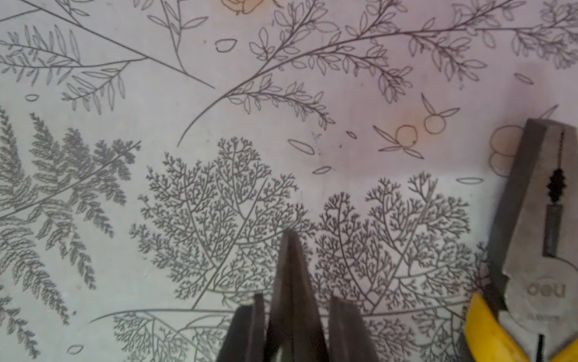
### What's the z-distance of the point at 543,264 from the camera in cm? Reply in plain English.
Measured from the camera, the point at 543,264 is 11.3 centimetres away.

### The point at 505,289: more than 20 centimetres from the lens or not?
no

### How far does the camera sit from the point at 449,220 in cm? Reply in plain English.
Looking through the camera, the point at 449,220 is about 12.8 centimetres away.

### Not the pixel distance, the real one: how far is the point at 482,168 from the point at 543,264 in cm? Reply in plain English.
Taking depth into account, the point at 482,168 and the point at 543,264 are 2.9 centimetres apart.

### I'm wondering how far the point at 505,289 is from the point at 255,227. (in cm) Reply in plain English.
The estimated distance from the point at 505,289 to the point at 255,227 is 7.7 centimetres.

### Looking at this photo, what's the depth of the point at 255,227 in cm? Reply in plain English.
The distance from the camera to the point at 255,227 is 13.8 centimetres.

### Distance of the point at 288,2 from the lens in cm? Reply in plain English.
Looking through the camera, the point at 288,2 is about 11.6 centimetres away.

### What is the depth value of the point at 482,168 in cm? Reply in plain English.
In this image, the depth of the point at 482,168 is roughly 12.2 centimetres.

